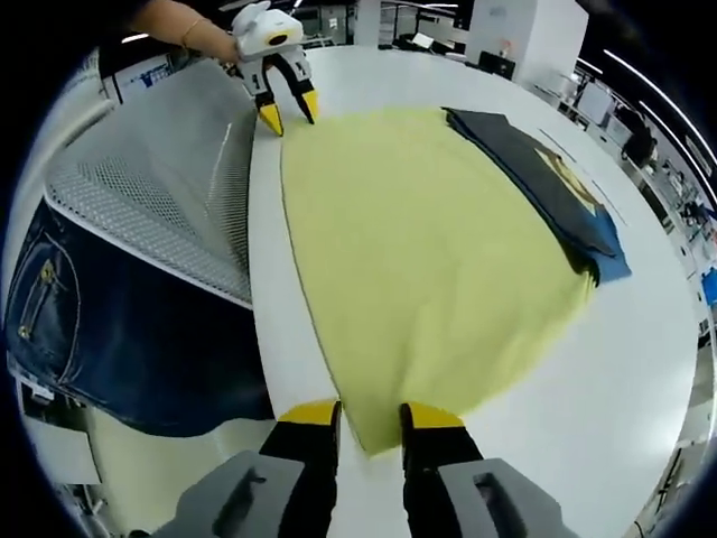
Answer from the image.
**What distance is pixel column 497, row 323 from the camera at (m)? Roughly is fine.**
Roughly 0.14 meters.

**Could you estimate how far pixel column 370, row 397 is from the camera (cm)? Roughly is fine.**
12 centimeters, roughly.

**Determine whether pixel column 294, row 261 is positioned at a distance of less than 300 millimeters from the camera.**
yes

